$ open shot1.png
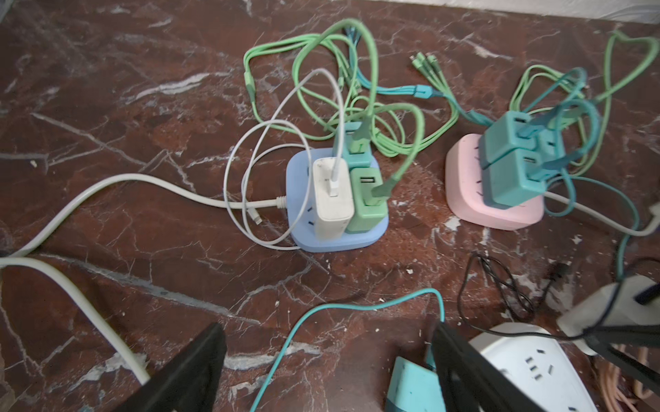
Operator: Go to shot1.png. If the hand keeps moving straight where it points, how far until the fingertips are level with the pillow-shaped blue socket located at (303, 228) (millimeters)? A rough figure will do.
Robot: Roughly 121 mm.
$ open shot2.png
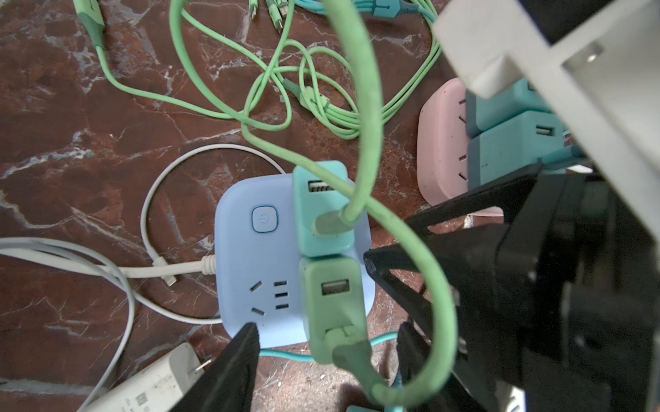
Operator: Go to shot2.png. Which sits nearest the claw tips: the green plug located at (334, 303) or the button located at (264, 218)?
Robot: The green plug.
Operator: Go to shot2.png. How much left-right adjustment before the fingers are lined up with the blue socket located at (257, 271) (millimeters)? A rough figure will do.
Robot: Left by 42 mm.
